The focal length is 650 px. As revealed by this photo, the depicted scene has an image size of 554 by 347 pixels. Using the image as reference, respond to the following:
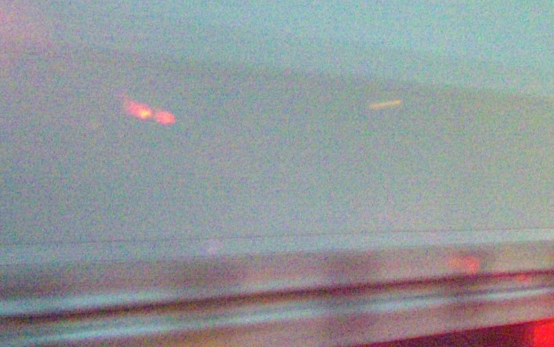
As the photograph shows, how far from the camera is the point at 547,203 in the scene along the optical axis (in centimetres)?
268

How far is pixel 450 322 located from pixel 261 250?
2.77 ft

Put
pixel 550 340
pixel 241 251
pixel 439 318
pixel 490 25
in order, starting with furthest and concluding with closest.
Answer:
pixel 550 340, pixel 490 25, pixel 439 318, pixel 241 251

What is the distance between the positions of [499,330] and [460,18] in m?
1.40

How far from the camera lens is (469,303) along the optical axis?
2447 millimetres

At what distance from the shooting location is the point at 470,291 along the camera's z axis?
96.6 inches

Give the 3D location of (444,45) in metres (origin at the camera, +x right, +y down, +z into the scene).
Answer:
(0.64, -0.46, 2.40)

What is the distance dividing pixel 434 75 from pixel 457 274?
2.37 ft

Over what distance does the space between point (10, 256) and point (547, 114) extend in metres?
2.08

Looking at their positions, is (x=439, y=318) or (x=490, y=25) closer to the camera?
(x=439, y=318)

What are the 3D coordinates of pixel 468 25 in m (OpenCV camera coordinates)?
(0.74, -0.54, 2.44)

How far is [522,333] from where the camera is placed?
283cm

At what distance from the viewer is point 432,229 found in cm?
240

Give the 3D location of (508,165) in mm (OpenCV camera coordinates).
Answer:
(930, -31, 2532)

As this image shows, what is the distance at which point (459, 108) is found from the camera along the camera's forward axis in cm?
242

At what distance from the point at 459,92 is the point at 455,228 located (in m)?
0.50

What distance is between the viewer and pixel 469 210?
242 centimetres

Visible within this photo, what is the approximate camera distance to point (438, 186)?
2381 millimetres

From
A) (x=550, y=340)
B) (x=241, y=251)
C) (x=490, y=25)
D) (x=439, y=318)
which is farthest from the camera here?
(x=550, y=340)

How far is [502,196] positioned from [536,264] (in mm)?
342

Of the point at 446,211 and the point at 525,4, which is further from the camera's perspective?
the point at 525,4

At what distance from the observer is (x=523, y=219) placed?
2.57 meters

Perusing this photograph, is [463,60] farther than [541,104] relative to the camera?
No
